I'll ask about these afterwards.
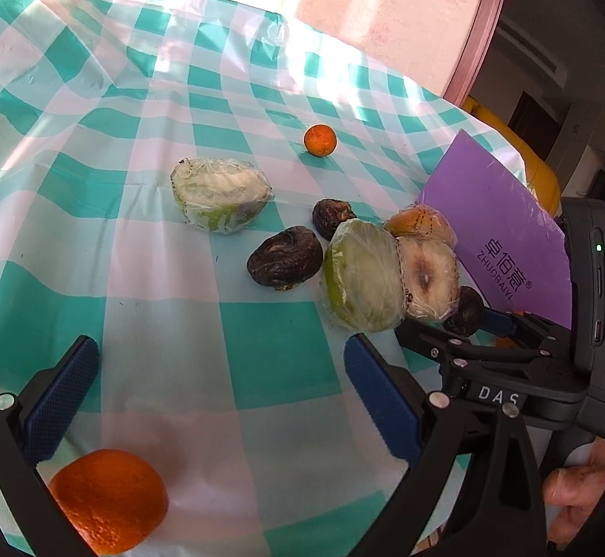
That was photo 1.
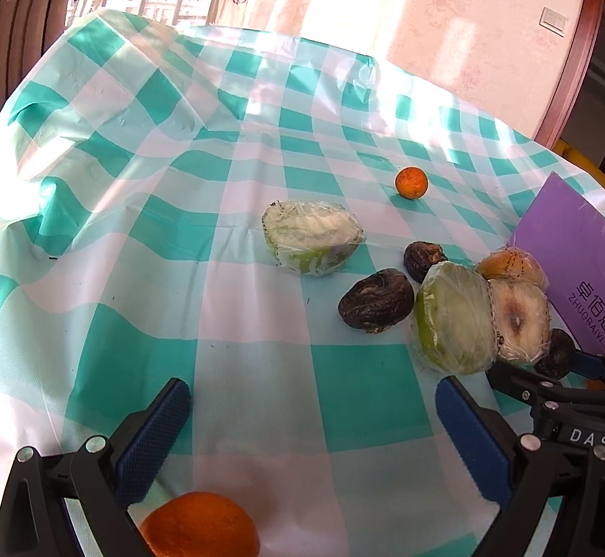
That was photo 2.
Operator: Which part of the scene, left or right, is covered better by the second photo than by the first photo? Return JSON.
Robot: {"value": "left"}
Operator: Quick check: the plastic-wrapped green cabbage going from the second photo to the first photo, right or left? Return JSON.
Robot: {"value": "left"}
